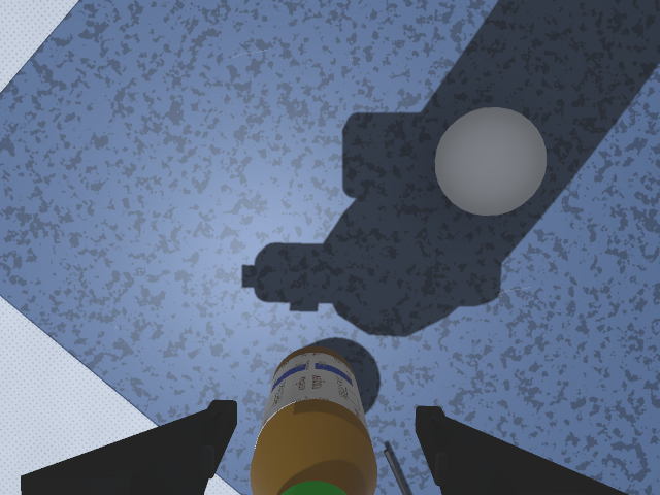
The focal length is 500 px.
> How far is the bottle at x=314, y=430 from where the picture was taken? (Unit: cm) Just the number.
18.8
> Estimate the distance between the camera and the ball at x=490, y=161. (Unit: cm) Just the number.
24.2
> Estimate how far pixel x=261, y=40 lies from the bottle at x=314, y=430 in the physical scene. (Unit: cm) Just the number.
21.5
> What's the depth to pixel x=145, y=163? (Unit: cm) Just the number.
29.1
